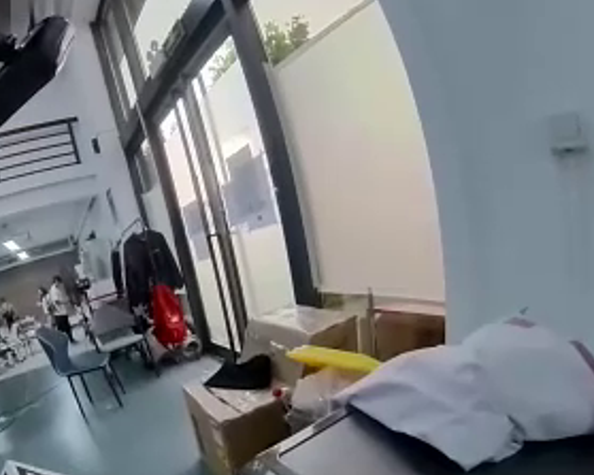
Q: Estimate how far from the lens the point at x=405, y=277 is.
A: About 147.5 cm
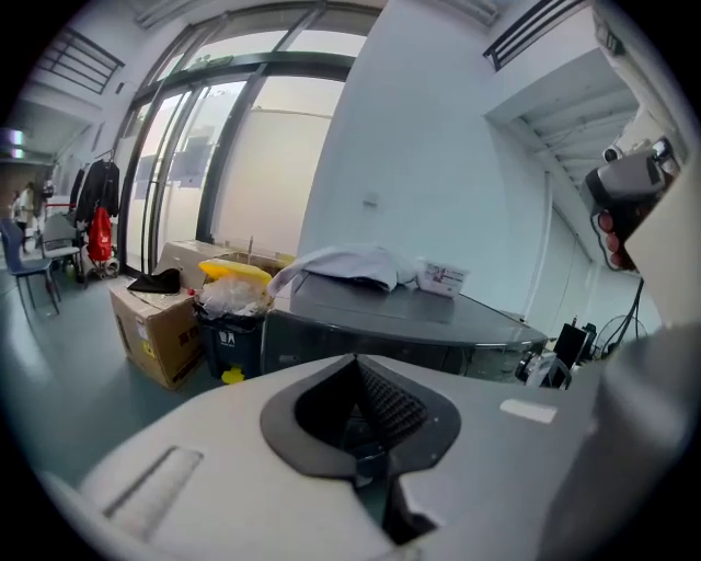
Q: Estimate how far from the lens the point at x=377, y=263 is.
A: About 34.5 cm
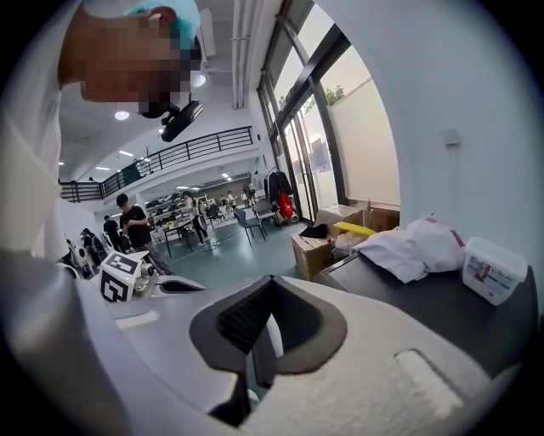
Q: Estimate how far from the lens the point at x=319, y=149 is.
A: About 178.4 cm
